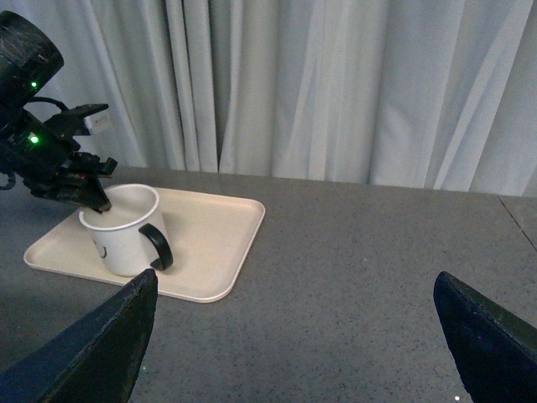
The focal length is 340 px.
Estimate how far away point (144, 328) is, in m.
0.09
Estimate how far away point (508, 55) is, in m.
0.46
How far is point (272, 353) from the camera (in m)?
0.35
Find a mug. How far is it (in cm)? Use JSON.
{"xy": [129, 235], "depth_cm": 39.1}
